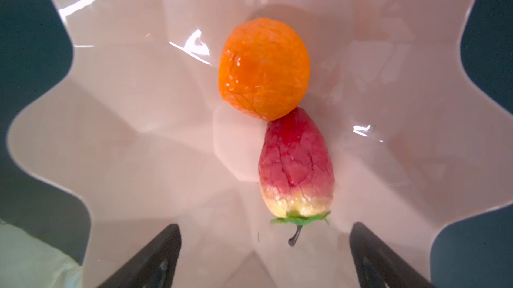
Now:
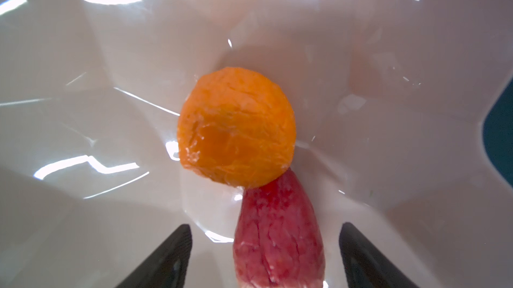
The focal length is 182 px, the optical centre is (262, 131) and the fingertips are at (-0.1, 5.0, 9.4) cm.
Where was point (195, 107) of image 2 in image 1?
[236, 40]
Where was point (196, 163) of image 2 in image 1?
[233, 90]
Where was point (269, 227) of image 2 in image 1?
[288, 147]
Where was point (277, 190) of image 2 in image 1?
[294, 122]
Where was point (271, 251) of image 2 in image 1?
[290, 163]
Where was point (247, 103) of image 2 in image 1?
[274, 37]
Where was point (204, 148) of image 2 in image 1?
[240, 75]
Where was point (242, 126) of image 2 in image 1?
[269, 54]
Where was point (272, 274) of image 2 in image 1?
[291, 179]
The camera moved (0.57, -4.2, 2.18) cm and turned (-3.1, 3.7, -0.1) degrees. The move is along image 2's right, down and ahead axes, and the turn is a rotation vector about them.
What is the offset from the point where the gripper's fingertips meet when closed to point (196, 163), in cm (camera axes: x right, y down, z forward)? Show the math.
Same point in image 1: (233, 90)
Lens distortion: small
Corrected for the turn = (233, 90) rotated by (3.1, -3.7, 0.1) degrees = (220, 79)
Disparity in y = 79 − 163 = -84 px
Pixels from centre = 79 − 131 = -52 px
Depth = (focal length × move down − pixels from centre × move ahead) ÷ disparity = (182 × (-4.2) − (-52) × 2.18) ÷ (-84) = (-764.4 − (-113.36)) ÷ (-84) = -651.04 ÷ (-84) = 7.8 cm
Right of the camera = (x − centre x) × depth ÷ focal length = (196 − 262) × 7.8 ÷ 182 = -2.8 cm
Down from the camera = (y − centre y) × depth ÷ focal length = (163 − 131) × 7.8 ÷ 182 = 1.4 cm
From the fingertips = (right, down, depth) − fingertips = (-2.8, 1.4, 7.8) − (-0.1, 5.0, 9.4) = (-2.7, -3.6, -1.6) cm
Would closing now pinch that exact spot? no
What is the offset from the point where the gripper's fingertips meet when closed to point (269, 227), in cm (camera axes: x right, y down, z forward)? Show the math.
Same point in image 1: (288, 147)
Lens distortion: small
Corrected for the turn = (288, 147) rotated by (3.1, -3.7, 0.1) degrees = (276, 137)
Disparity in y = 137 − 227 = -90 px
Pixels from centre = 137 − 131 = 6 px
Depth = (focal length × move down − pixels from centre × move ahead) ÷ disparity = (182 × (-4.2) − 6 × 2.18) ÷ (-90) = (-764.4 − 13.08) ÷ (-90) = -777.48 ÷ (-90) = 8.6 cm
Right of the camera ≈ 0.3 cm
Down from the camera ≈ 4.3 cm
From the fingertips = (right, down, depth) − fingertips = (0.3, 4.3, 8.6) − (-0.1, 5.0, 9.4) = (0.4, -0.7, -0.8) cm
Would closing now pinch that exact spot? maybe
